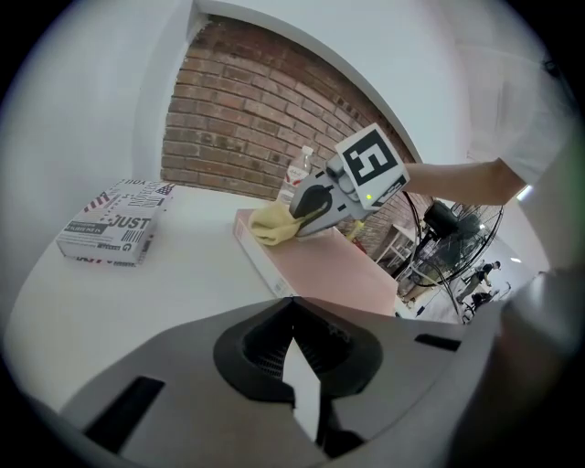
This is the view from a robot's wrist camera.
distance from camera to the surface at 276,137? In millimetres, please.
The camera is 563 millimetres from the surface at 276,137.
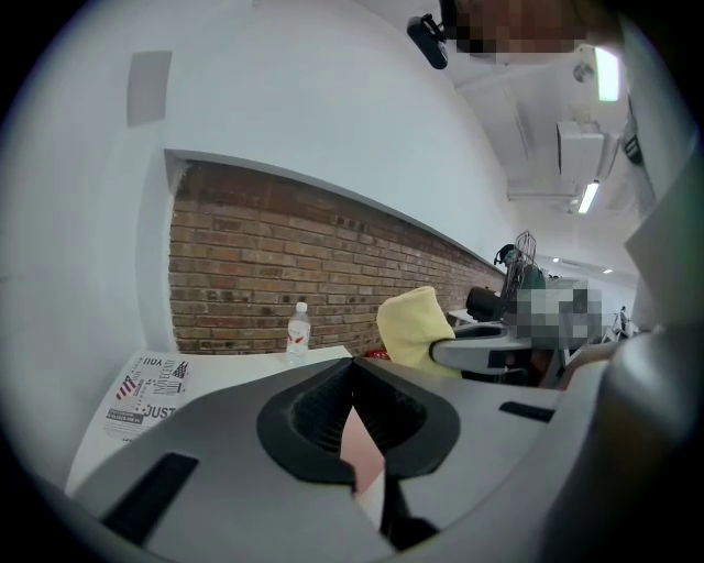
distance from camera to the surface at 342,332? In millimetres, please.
The camera is 958 millimetres from the surface at 342,332.
